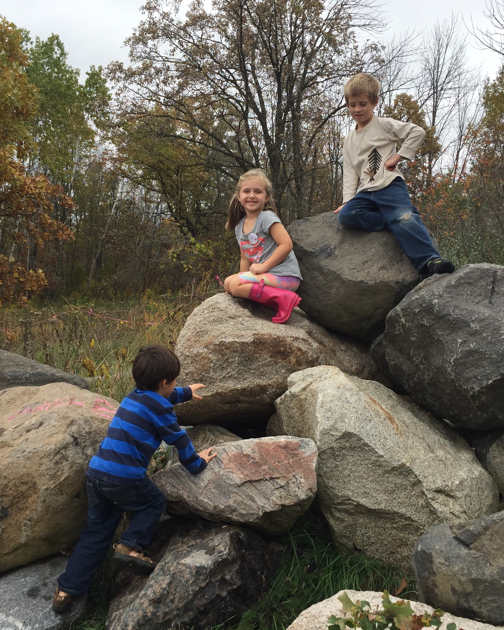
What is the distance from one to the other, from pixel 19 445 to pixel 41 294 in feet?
54.3

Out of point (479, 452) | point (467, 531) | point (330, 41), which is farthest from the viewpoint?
point (330, 41)

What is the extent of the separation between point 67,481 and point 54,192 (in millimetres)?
6816

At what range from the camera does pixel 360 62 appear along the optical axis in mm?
10000

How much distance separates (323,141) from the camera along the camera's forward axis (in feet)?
34.0

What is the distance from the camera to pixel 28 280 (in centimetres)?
820

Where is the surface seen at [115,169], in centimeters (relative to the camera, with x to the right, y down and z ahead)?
(-452, -482, 1566)

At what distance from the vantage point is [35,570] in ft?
8.57

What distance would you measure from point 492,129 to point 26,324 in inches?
526

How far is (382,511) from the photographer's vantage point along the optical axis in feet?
8.18

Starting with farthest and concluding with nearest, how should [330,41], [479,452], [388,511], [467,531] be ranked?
[330,41], [479,452], [388,511], [467,531]

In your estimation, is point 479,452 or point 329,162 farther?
point 329,162

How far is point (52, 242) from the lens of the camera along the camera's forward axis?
18469 millimetres

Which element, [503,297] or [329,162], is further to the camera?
[329,162]

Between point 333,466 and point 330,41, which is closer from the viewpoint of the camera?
point 333,466

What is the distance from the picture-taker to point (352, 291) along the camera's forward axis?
10.9ft

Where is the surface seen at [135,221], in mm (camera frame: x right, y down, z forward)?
(-4396, -3541, 17828)

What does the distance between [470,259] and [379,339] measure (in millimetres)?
2929

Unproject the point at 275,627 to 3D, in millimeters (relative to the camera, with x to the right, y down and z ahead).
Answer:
(111, 1503, 2271)

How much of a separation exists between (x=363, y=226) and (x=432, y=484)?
1.85 m

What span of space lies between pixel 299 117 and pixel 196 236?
164 inches

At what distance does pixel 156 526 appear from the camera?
2762mm

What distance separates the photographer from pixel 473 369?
2504 mm
